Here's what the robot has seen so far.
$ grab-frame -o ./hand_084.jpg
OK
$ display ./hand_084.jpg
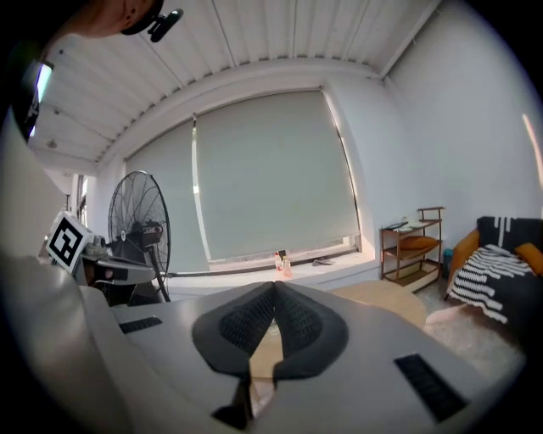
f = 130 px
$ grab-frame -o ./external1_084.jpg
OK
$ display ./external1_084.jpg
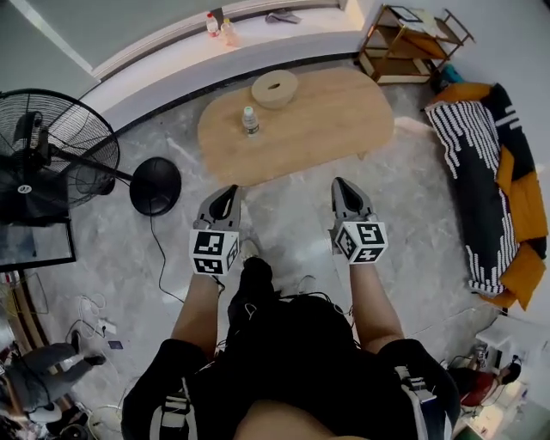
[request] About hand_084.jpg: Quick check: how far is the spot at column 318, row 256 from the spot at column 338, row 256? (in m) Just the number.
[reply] 0.26
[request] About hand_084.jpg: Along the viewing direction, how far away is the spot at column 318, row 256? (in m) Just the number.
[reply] 1.54
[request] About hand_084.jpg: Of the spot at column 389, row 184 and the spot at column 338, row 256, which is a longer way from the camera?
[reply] spot at column 338, row 256
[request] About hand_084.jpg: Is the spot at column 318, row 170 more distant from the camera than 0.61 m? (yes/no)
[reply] Yes
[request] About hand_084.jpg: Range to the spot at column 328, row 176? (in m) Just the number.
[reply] 1.41
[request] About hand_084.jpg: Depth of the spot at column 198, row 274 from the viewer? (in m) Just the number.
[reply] 1.63
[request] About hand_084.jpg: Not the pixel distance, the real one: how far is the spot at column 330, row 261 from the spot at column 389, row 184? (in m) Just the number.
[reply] 1.15
